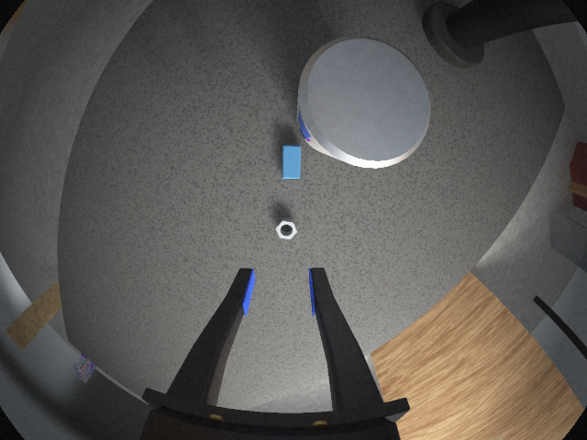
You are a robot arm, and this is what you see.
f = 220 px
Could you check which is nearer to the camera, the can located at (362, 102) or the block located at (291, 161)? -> the can
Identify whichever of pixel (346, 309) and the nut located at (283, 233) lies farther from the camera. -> pixel (346, 309)
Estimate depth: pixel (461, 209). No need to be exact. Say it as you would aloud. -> two hundred twenty-three millimetres
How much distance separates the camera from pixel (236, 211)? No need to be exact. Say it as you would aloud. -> two hundred twenty-six millimetres
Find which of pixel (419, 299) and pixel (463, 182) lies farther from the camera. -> pixel (419, 299)
